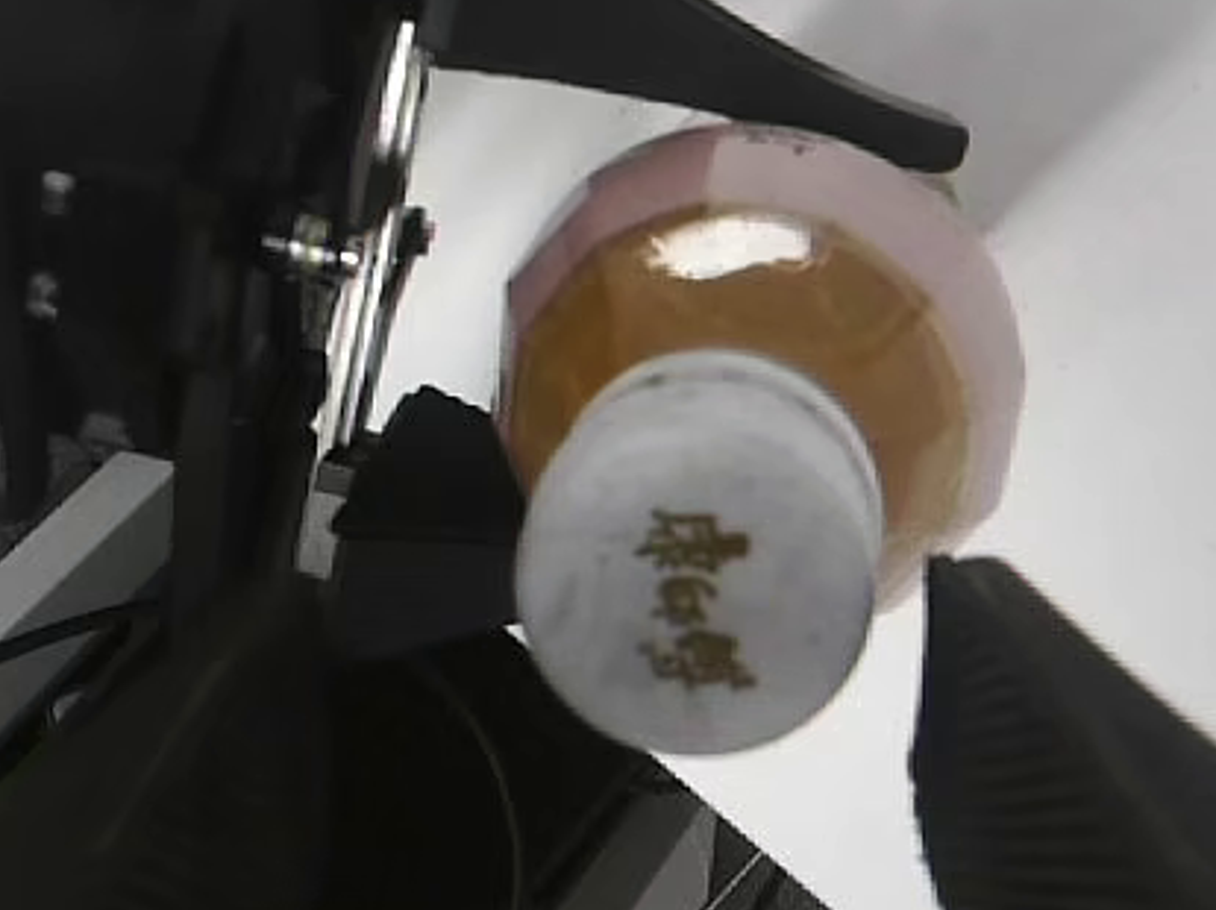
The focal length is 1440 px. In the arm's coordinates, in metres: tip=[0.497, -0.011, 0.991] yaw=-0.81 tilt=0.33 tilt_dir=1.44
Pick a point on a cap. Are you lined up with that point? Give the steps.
Cap: pixel (703, 556)
Where the gripper would land: (621, 673)
Error right in the picture: about 0.009 m
Error up in the picture: about 0.015 m
Picture right, in the arm's axes = (cos(yaw), sin(yaw)) = (cos(-0.81), sin(-0.81)) = (0.689, -0.724)
Picture up, in the arm's axes = (-sin(yaw), cos(yaw)) = (0.724, 0.689)
Move = error right * picture right + error up * picture up = 0.009 * (0.689, -0.724) + 0.015 * (0.724, 0.689) = (0.017, 0.004) m
New position = tip + move = (0.497, -0.011) + (0.017, 0.004) = (0.514, -0.007) m
Distance to move = sqrt(0.017^2 + 0.004^2) = 0.017 m
Lined up (within 0.02 m)? 0.017 < 0.02, so yes
